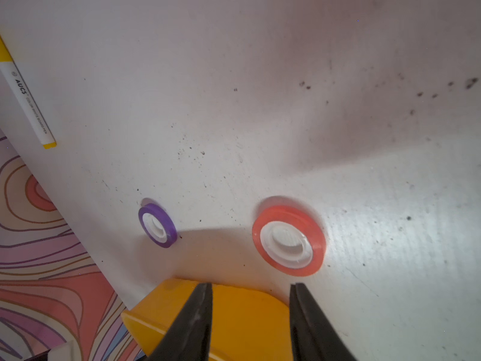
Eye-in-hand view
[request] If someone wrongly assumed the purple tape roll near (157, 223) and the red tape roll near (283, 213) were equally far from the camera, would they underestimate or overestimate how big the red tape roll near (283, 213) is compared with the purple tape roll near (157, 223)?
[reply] overestimate
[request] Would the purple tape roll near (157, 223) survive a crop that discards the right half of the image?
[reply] yes
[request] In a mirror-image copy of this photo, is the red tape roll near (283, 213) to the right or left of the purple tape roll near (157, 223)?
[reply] left
